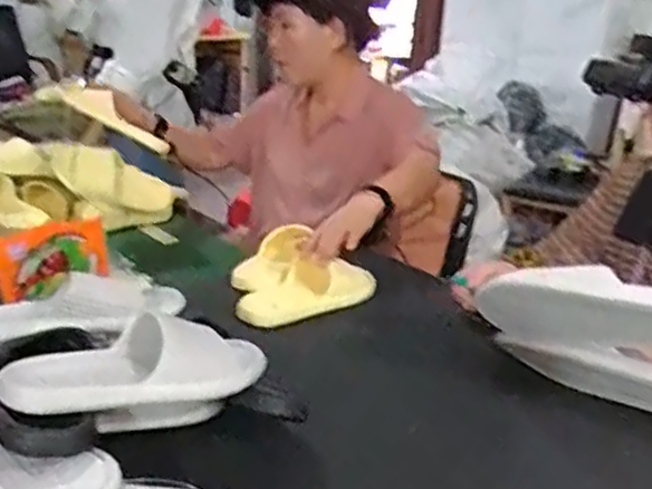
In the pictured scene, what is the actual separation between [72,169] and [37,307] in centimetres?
79.6

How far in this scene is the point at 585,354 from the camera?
0.89 m

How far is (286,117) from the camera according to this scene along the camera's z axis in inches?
68.12

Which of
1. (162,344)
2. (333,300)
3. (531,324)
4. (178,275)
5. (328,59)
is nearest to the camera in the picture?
(162,344)

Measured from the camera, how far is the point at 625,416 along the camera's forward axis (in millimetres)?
902

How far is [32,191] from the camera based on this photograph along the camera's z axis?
1606mm

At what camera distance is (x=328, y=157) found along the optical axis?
5.670 ft

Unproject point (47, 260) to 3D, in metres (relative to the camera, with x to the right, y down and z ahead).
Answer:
(-0.385, 0.022, 1.048)

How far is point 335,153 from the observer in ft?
5.68

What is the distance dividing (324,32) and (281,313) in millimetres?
762

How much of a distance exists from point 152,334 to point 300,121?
3.502 ft

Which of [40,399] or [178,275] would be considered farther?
[178,275]

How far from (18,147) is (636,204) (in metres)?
1.28

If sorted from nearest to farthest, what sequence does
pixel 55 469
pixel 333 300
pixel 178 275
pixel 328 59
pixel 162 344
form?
pixel 55 469 < pixel 162 344 < pixel 333 300 < pixel 178 275 < pixel 328 59

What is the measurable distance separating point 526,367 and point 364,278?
0.32 m

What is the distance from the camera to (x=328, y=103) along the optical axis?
5.613ft

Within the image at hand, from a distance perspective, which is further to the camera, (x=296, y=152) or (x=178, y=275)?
(x=296, y=152)

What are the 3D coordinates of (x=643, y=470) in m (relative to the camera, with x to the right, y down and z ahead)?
(0.361, 0.257, 0.874)

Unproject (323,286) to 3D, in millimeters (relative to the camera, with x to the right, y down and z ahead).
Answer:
(-5, 62, 1125)

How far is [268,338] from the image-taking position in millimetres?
1062

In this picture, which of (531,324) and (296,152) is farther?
(296,152)

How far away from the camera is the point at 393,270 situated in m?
1.24

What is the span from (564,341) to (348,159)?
3.001 ft
